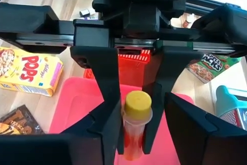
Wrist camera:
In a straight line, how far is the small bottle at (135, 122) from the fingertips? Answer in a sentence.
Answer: From the fingertips, the distance to the small bottle at (135, 122) comes to 2.0 cm.
